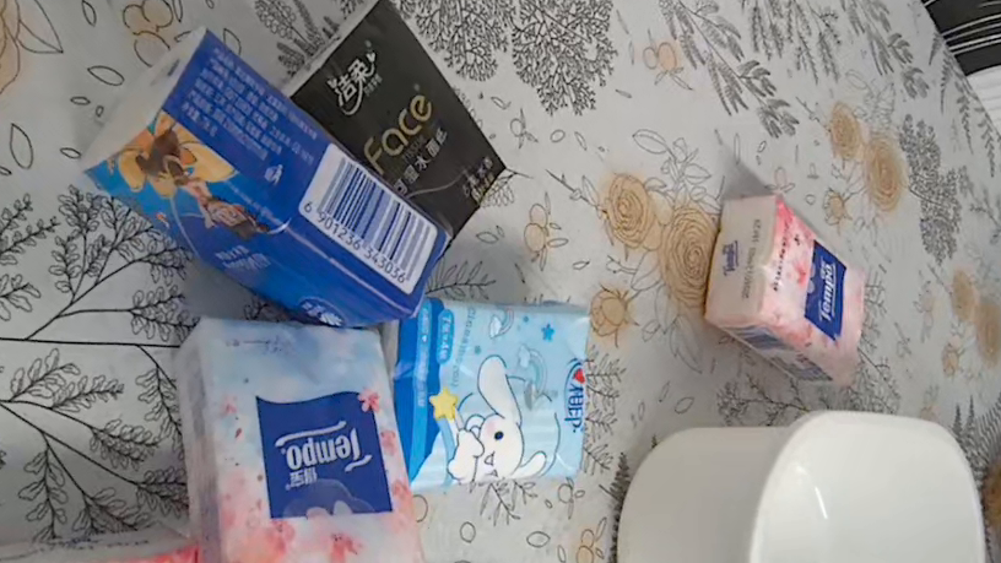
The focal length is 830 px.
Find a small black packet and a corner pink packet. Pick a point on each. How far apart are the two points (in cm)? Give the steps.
Small black packet: at (374, 90), depth ≈ 22.9 cm
Corner pink packet: at (293, 451), depth ≈ 19.4 cm
Gap in the image plane ≈ 8.8 cm
Depth gap = 22.9 - 19.4 = 3.5 cm
Distance = sqrt(gap in the image plane^2 + depth gap^2) = sqrt(8.8^2 + 3.5^2) = 9.5 cm
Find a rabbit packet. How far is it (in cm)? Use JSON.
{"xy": [490, 366], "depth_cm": 24.0}
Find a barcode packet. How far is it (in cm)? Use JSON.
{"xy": [211, 151], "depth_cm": 17.4}
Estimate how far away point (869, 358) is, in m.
0.421
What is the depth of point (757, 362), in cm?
36.6
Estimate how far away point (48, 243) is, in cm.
20.1
